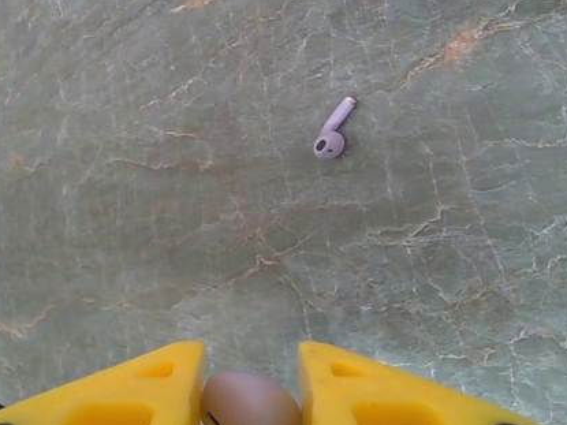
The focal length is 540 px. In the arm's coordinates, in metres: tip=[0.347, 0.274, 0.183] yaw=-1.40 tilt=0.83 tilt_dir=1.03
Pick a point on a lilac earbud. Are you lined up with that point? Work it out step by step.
Lilac earbud: at (331, 142)
Spot straight below the gripper: (507, 263)
Error right in the image ≈ -0.075 m
Error up in the image ≈ 0.054 m
Image right, in the arm's axes = (cos(yaw), sin(yaw)) = (cos(-1.40), sin(-1.40)) = (0.170, -0.985)
Image up, in the arm's axes = (-sin(yaw), cos(yaw)) = (0.985, 0.170)
Move = error right × image right + error up × image up = -0.075 × (0.170, -0.985) + 0.054 × (0.985, 0.170) = (0.040, 0.083) m
New position = tip + move = (0.347, 0.274) + (0.040, 0.083) = (0.387, 0.357) m
Length of the move = √(0.040² + 0.083²) = 0.092 m
Lined up (within 0.02 m)? 0.092 ≥ 0.02, so no
